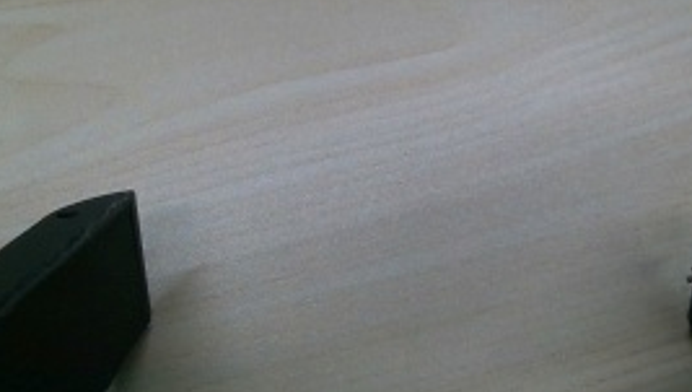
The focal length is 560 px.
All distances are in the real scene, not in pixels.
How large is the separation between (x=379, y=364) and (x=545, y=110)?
0.063 m

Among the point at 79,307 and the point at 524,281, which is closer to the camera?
the point at 79,307

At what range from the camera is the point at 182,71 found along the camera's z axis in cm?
12.5

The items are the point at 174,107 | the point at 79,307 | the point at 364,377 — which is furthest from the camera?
the point at 174,107

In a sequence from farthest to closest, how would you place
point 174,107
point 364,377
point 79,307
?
1. point 174,107
2. point 364,377
3. point 79,307

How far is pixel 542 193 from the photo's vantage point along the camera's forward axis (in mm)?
111

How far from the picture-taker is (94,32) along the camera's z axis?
5.14 inches

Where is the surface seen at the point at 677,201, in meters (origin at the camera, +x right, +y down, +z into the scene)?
(0.066, 0.001, 0.109)

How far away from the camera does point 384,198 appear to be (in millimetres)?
112

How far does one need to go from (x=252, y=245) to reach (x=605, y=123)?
0.253 ft

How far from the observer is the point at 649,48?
123 mm

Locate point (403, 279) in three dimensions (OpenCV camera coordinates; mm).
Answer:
(11, 16, 105)

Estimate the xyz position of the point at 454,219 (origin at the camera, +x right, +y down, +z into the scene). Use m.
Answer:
(0.021, 0.005, 0.109)

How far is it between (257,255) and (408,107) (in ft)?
0.144

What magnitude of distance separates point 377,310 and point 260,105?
0.050 metres

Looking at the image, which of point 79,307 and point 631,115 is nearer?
point 79,307

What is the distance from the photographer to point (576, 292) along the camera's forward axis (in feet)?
0.339

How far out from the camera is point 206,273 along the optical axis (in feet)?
0.354

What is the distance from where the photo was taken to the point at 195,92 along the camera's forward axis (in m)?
0.123

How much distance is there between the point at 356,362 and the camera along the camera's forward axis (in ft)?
0.328

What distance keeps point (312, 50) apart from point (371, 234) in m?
0.045

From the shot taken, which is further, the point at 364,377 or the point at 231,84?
the point at 231,84

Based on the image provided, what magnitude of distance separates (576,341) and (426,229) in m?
0.034
